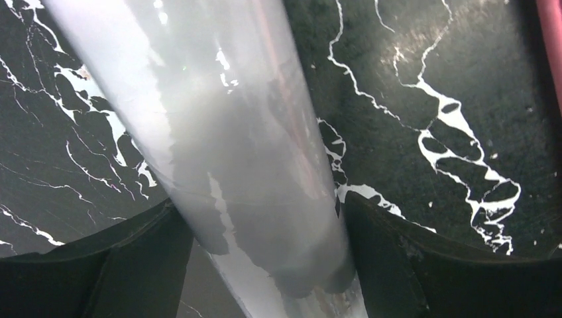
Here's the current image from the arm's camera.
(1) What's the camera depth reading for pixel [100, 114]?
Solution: 149 millimetres.
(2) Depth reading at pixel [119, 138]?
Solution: 155 millimetres.
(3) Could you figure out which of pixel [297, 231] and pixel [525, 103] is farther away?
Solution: Pixel [525, 103].
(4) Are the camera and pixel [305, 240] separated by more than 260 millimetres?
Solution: No.
